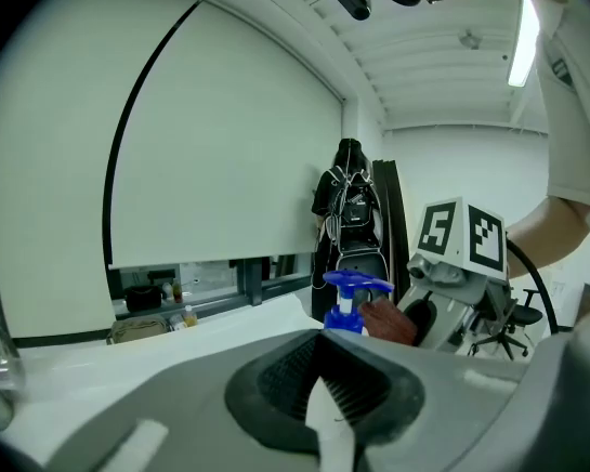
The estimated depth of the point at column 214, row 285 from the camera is two hundred forty-five centimetres.
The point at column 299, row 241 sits one hundred twenty-five centimetres from the camera.
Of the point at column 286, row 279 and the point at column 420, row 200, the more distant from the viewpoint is the point at column 420, row 200.
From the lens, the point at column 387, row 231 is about one hundred forty-two centimetres away.
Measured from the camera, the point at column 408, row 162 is one hundred eighty-eight centimetres away.
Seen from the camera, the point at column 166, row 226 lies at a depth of sixty-six centimetres.
